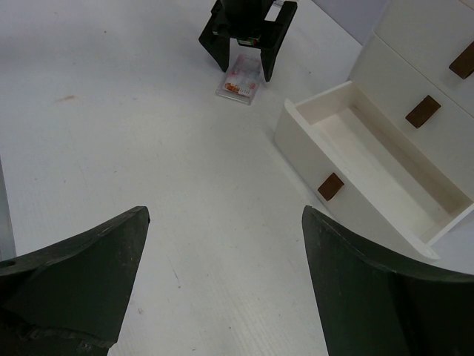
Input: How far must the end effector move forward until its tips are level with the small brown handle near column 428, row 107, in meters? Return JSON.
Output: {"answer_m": 0.209}
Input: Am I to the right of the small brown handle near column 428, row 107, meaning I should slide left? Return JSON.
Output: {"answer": false}
